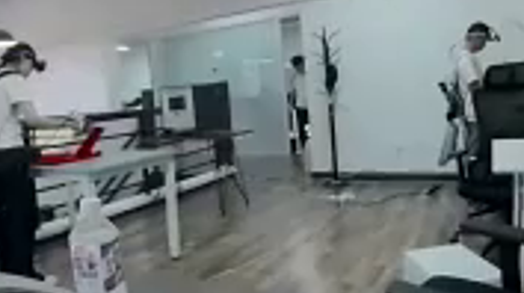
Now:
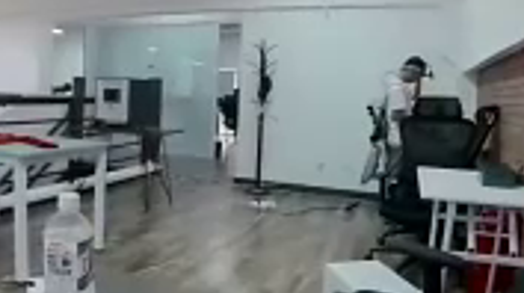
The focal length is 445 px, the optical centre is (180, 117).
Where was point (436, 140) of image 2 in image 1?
[515, 110]
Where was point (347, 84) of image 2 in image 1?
[414, 62]
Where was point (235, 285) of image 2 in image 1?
[315, 281]
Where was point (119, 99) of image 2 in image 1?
[185, 106]
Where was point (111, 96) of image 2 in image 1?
[176, 104]
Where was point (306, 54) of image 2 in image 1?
[368, 37]
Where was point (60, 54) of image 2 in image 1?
[128, 70]
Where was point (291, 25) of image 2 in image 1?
[351, 9]
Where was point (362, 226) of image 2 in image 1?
[446, 209]
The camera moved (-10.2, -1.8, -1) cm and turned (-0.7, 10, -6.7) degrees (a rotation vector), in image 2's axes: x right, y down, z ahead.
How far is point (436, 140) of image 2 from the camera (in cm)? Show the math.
Match in image 1: (515, 110)
Lens distortion: too large to triangulate
Estimated depth ≈ 291.2 cm
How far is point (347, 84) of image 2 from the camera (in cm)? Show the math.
Match in image 1: (414, 62)
Lens distortion: too large to triangulate
Estimated depth ≈ 477.3 cm
